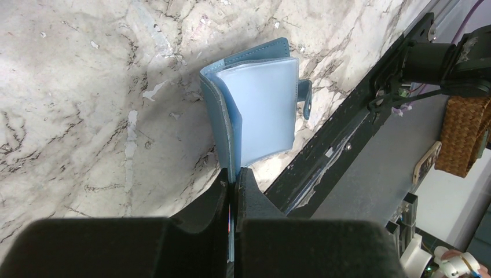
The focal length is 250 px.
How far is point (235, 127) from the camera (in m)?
0.133
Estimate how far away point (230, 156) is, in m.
0.128
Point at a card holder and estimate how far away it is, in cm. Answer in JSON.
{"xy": [260, 104], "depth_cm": 19.3}
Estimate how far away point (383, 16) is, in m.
0.346
